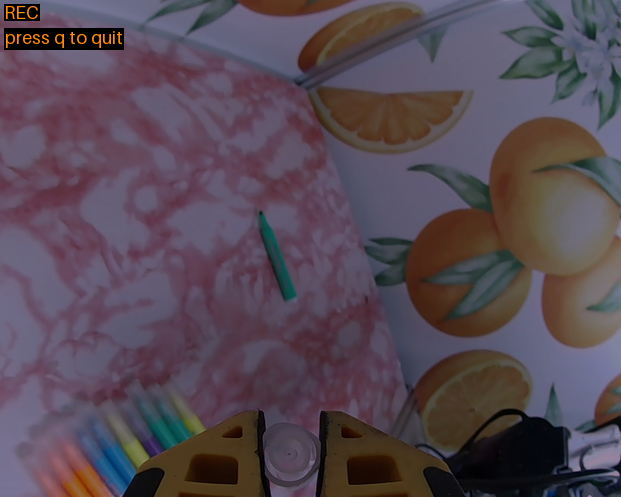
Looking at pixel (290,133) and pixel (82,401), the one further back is pixel (290,133).
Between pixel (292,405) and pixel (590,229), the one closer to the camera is pixel (292,405).
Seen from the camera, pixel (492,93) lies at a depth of 23.8 inches.
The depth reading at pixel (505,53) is 22.5 inches.
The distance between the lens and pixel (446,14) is 22.8 inches.
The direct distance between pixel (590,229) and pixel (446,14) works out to 20.1 inches.
